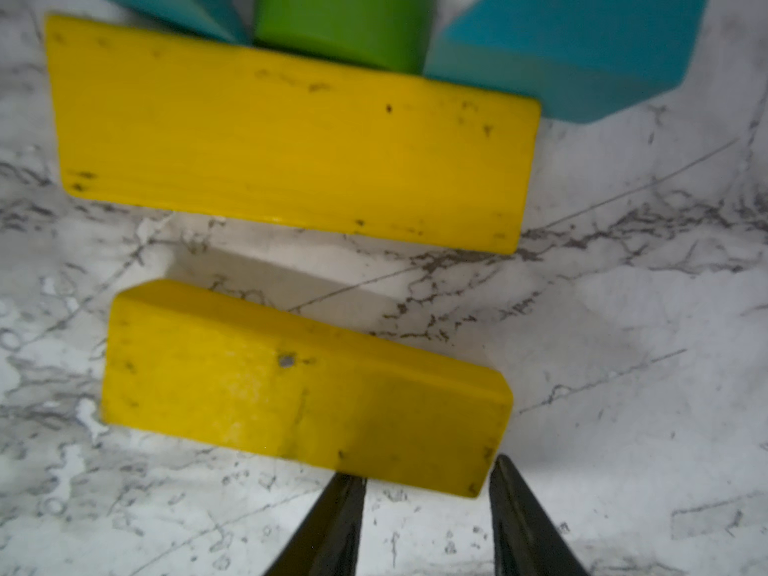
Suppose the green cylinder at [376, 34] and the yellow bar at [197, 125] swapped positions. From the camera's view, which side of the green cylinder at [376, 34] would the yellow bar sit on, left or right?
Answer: right
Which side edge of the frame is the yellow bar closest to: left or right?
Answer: left
